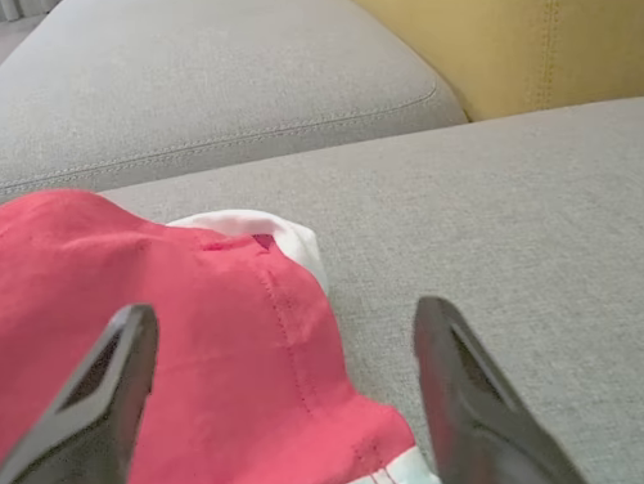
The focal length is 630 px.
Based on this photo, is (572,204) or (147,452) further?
(572,204)

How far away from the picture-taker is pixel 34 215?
0.200 metres

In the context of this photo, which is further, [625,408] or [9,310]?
[625,408]

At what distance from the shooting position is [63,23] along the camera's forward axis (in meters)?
1.010

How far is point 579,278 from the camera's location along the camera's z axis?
26.4cm

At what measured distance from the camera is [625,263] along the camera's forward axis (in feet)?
0.890

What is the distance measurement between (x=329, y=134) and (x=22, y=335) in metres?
0.436

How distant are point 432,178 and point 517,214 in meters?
0.062

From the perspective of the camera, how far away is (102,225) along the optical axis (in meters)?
0.210

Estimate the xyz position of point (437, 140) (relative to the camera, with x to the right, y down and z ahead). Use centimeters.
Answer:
(7.4, -6.5, 42.0)

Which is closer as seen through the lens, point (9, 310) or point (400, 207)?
point (9, 310)

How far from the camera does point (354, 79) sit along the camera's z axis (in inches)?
24.52

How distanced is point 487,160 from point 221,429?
0.816ft

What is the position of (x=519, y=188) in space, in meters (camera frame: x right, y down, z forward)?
(0.102, -0.027, 0.339)

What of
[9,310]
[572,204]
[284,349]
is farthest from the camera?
[572,204]

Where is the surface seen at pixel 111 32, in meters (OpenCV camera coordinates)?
(-0.285, -0.281, 0.852)

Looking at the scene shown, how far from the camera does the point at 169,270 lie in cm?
20.1

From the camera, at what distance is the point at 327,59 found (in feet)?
2.152

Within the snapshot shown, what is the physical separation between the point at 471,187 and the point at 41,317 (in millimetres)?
236

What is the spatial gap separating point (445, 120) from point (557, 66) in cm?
10.8

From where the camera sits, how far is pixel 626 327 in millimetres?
238

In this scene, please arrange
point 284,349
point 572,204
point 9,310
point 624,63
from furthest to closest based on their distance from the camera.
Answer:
point 624,63, point 572,204, point 284,349, point 9,310

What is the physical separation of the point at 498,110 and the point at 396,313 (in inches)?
16.31
